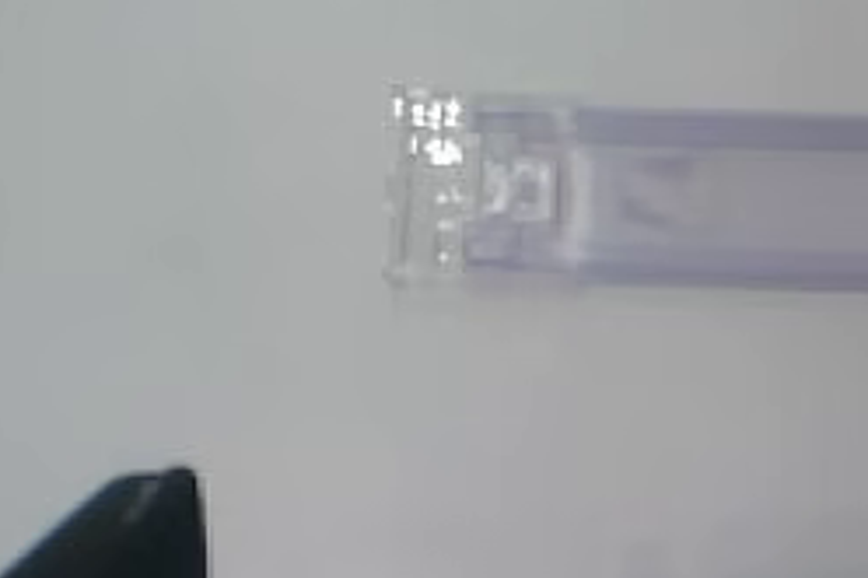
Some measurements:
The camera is 31.1cm above the work surface.
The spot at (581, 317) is 0.0cm above the work surface.
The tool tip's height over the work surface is 18.8cm.
